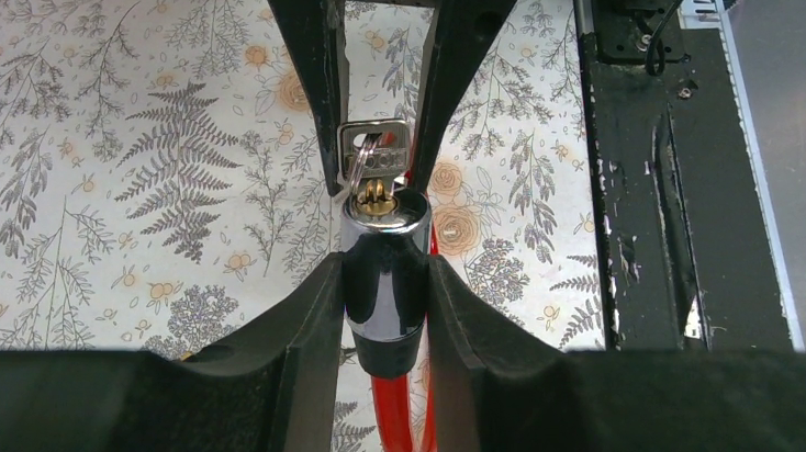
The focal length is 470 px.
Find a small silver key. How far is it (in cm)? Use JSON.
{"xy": [387, 161], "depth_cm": 12.8}
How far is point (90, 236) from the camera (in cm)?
36.0
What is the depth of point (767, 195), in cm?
35.9
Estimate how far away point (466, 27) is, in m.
0.132
